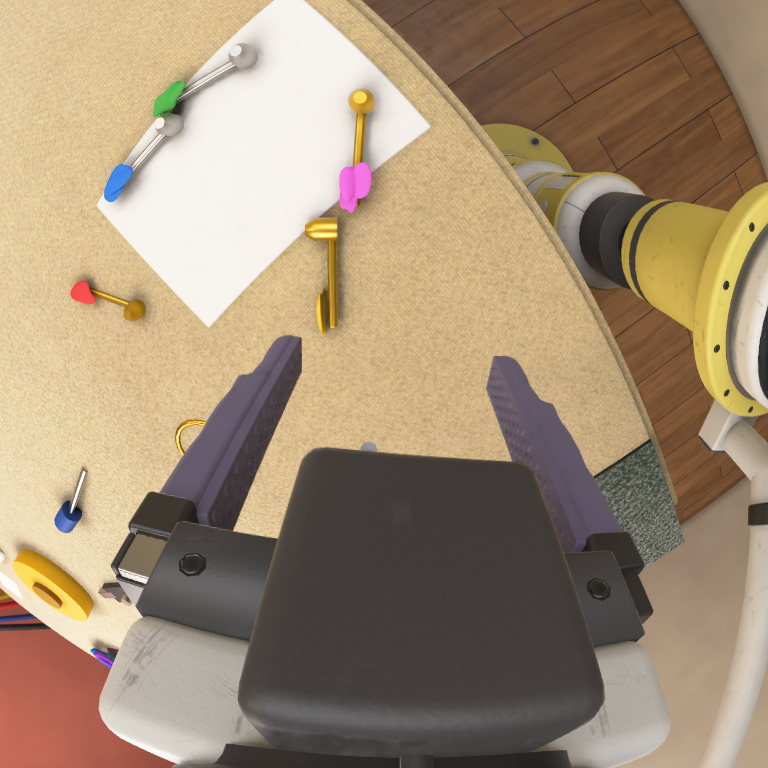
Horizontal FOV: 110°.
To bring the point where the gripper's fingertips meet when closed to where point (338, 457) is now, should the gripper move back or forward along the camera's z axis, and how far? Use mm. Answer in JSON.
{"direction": "back", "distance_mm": 120}

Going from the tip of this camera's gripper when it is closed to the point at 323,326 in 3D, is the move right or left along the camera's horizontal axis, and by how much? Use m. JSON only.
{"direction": "left", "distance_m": 0.058}

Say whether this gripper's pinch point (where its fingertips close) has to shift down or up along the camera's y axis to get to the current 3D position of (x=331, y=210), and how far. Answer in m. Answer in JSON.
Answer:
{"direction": "up", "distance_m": 0.134}

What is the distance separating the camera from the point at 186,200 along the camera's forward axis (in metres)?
0.297

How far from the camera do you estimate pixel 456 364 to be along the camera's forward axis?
14.56 inches

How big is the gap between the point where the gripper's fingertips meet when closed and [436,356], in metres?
0.203

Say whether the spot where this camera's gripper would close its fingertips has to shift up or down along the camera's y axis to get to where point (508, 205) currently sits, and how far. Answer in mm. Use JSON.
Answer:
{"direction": "up", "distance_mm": 139}

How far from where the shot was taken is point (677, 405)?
121.6 centimetres

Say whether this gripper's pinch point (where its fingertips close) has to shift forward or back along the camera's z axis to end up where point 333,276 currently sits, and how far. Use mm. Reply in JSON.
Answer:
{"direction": "forward", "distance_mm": 155}

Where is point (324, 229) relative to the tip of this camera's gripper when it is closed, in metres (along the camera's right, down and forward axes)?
(-0.053, -0.114, 0.130)

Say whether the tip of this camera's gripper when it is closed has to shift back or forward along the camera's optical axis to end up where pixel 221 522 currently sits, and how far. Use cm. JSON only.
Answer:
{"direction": "back", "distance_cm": 8.6}

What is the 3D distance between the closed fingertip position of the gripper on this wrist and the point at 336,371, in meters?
0.215

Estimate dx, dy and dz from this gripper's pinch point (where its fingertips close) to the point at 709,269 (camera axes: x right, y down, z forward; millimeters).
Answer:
(189, -60, 7)

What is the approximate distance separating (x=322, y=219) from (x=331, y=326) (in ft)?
0.306

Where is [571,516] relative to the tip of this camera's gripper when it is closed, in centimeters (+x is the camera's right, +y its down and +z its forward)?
(3.9, 4.1, -8.4)

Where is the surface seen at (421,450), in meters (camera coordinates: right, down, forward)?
(0.040, 0.071, 0.420)

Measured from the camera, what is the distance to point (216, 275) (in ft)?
1.086

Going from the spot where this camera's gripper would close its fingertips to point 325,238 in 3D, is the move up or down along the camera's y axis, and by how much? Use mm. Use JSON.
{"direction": "up", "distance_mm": 108}
